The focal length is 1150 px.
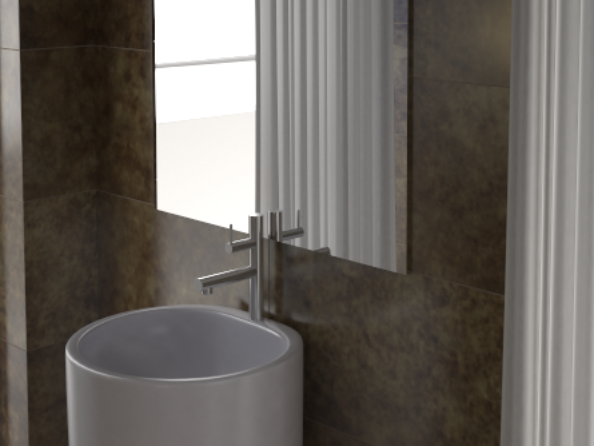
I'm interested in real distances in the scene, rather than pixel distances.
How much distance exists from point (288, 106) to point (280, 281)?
37 cm

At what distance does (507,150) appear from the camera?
1.93 metres

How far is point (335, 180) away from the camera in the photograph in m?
2.23

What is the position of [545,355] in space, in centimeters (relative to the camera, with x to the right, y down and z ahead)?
(40, 21, 191)

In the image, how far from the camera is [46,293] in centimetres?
282

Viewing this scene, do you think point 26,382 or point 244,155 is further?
point 26,382

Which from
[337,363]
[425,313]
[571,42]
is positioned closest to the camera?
[571,42]

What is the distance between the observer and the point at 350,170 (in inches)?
86.5

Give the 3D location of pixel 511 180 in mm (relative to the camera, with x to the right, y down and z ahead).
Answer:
(350, -70, 1885)

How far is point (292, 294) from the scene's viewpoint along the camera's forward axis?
7.84 ft

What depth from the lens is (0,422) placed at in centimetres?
295

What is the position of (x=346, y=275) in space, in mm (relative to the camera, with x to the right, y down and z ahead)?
(96, 98, 2266)

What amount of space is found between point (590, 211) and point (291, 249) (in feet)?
2.45

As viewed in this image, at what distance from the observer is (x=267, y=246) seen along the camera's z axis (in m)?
2.42

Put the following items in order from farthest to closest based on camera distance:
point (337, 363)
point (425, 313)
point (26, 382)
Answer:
point (26, 382)
point (337, 363)
point (425, 313)

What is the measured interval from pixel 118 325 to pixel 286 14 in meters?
0.73

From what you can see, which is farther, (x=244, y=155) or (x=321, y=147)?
(x=244, y=155)

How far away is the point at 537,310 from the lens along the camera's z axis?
1935 millimetres

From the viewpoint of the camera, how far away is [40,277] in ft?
9.18

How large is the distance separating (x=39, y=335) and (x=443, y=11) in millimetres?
1369

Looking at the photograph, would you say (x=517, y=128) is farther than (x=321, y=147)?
No

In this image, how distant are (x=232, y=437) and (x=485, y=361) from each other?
0.47 m

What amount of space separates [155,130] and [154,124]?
1cm
